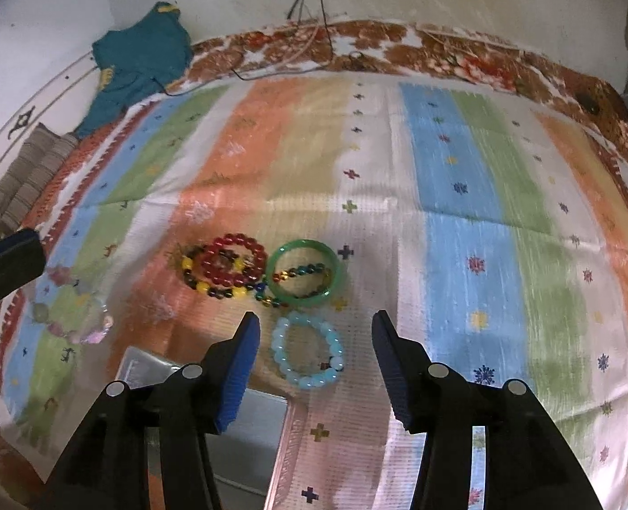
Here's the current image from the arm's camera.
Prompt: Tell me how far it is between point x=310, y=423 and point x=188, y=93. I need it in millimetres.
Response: It comes to 745 millimeters.

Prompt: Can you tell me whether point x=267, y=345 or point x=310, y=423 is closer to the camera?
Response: That's point x=310, y=423.

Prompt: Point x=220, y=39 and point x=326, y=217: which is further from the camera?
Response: Point x=220, y=39 is further away.

